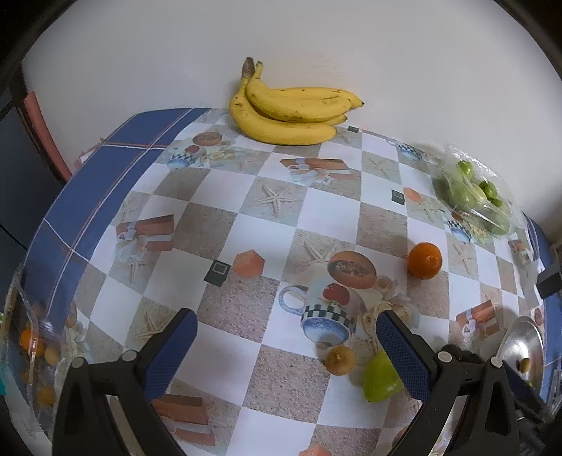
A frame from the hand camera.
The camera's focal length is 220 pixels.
measured distance the small brownish round fruit located at 339,360 to the table located at 267,225: 0.153 m.
distance from camera to the dimpled orange located at 424,260: 0.187 m.
the small brownish round fruit located at 339,360 depth estimate: 0.154 m.
camera range to the smooth green apple located at 381,379: 0.134 m.
greater camera distance (the table located at 267,225, point 182,353): The table located at 267,225.
point 436,153 distance to camera: 0.328 m.
